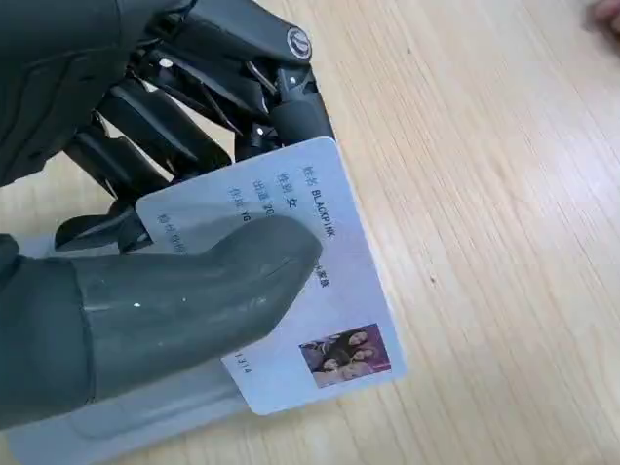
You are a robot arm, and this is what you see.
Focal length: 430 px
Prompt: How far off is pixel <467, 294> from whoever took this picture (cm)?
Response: 21.4 centimeters

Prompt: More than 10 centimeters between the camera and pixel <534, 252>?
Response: Yes

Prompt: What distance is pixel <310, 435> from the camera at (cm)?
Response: 17.0 centimeters

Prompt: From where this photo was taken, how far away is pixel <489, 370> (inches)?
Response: 7.9 inches

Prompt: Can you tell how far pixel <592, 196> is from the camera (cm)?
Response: 26.5 centimeters

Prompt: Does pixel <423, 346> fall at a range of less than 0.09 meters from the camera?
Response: No

